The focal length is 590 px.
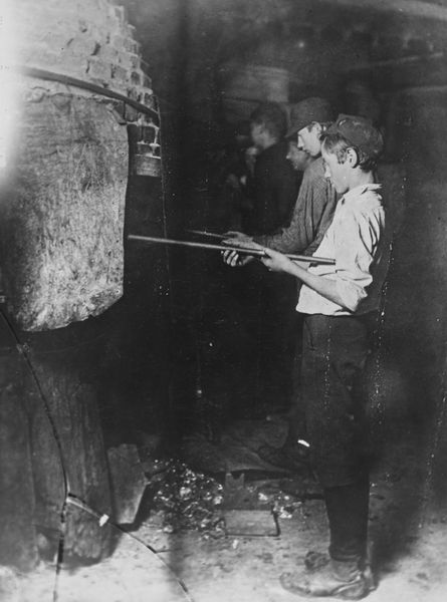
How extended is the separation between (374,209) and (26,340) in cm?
176

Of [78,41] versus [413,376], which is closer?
[78,41]

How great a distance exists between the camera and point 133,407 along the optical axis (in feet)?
9.58

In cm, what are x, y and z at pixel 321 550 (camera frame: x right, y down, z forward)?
(52, 132, 314)

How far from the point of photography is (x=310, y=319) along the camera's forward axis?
296 cm

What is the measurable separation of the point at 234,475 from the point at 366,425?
29.6 inches

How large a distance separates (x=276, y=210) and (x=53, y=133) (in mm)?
1065

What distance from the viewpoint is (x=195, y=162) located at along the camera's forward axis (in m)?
2.74

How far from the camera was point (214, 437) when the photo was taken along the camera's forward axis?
3.06 m

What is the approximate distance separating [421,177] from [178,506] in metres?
2.08

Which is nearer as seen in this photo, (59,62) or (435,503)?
(59,62)

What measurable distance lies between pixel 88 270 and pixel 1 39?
1.03m

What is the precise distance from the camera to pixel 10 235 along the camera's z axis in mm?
2566

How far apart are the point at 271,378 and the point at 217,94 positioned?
140cm

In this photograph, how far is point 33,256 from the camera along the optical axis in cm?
262

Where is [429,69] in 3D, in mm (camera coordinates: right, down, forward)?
(1002, -1127, 2895)

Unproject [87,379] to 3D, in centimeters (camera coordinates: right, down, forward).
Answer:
(-65, 38, 285)

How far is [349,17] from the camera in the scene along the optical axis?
9.12 feet

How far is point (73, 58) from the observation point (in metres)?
2.57

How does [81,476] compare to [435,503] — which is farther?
[435,503]

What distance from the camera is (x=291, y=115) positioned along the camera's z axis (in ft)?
9.13
